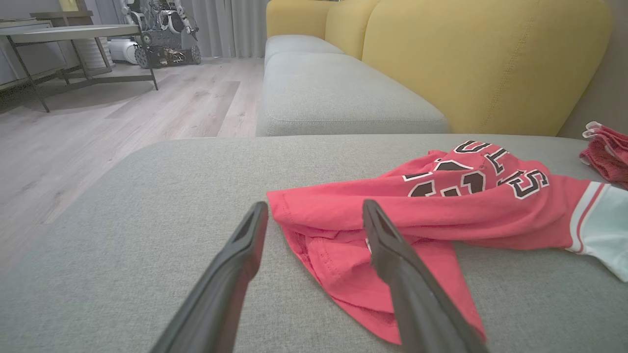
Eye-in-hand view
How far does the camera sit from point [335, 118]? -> ~64.2 cm
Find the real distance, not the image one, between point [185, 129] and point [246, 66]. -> ~183.9 cm
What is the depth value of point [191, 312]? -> ~5.9 cm
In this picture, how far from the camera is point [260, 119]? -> ~68.2 cm
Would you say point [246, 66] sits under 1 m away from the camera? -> no
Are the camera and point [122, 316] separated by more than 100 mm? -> yes
